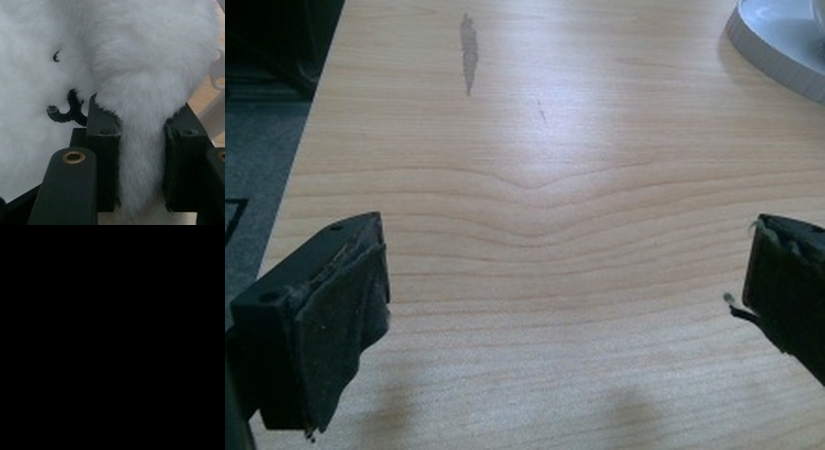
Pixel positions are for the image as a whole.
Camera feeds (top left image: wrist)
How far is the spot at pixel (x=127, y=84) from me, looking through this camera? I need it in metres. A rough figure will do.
0.09 metres.
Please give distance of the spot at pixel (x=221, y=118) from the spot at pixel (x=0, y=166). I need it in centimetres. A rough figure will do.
13 centimetres.
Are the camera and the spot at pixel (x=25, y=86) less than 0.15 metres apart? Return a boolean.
True
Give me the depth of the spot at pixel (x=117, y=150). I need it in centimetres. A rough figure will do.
8 centimetres.
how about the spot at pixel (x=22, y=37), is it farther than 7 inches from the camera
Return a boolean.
False
